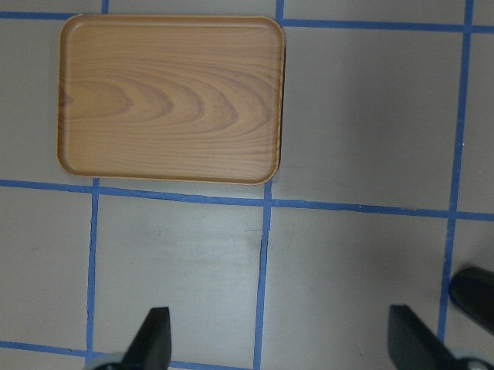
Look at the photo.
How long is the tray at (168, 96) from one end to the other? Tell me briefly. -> I make the tray at (168, 96) about 30.7 centimetres.
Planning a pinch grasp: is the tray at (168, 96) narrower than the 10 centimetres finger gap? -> No.
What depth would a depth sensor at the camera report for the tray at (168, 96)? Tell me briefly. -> It's roughly 48.5 centimetres from the lens.
